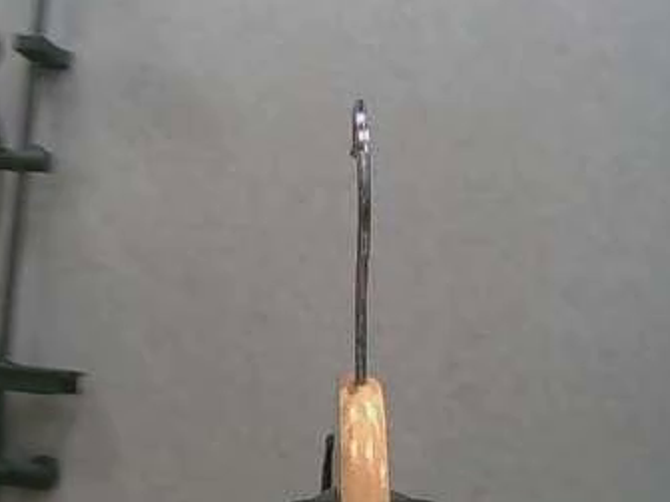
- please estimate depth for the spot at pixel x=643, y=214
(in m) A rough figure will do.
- 1.2m
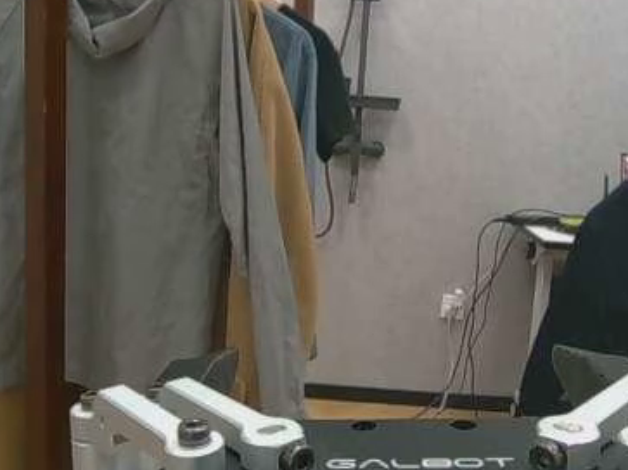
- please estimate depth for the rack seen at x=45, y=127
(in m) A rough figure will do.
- 0.9m
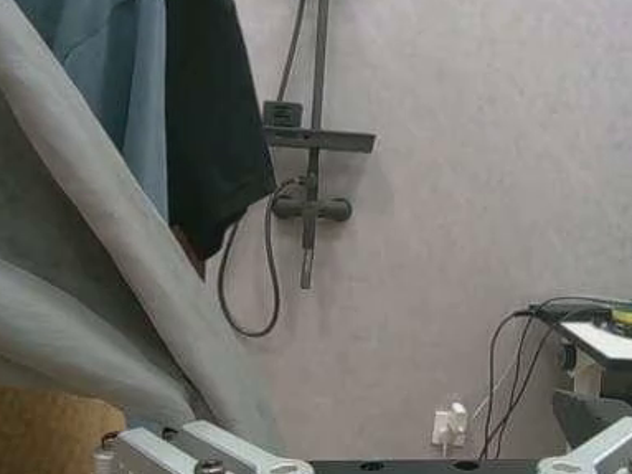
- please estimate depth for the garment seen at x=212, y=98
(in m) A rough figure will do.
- 0.5m
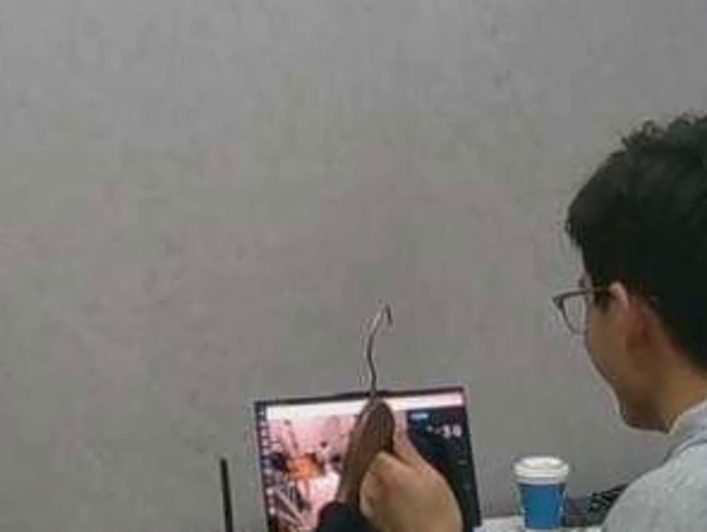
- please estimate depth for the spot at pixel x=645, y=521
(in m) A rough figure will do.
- 0.6m
